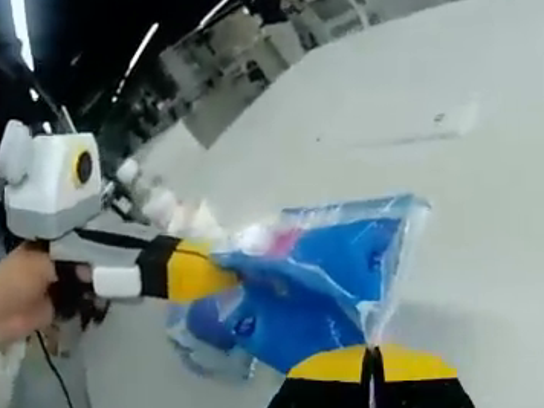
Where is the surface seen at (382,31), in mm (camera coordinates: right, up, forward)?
(279, 483, 766)

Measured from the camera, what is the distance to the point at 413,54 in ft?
1.697

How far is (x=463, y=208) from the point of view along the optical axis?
229 mm

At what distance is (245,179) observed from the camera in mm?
579

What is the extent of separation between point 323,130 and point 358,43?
0.458 meters

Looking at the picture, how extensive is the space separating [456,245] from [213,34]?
18.204 ft

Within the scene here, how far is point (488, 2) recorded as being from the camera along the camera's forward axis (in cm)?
50.8

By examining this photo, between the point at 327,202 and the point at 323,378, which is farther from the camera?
the point at 327,202

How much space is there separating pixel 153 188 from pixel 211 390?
265 mm

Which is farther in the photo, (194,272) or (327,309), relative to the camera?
(194,272)

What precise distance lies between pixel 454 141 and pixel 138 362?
0.513 m

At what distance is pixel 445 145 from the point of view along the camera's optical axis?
0.966 feet

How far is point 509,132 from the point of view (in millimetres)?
243

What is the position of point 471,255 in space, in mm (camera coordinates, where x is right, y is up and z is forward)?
(140, -39, 198)

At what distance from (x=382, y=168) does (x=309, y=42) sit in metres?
3.718

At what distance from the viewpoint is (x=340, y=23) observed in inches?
105.59

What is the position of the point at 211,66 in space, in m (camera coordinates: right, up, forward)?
(-1.158, 2.315, 5.201)

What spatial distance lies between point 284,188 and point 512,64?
0.359m

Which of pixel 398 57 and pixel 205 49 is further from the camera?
pixel 205 49

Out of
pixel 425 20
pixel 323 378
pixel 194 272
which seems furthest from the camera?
pixel 425 20

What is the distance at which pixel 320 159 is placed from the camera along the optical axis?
44.7cm

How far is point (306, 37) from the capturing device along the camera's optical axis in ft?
11.466

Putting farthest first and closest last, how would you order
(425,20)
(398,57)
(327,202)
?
(425,20)
(398,57)
(327,202)
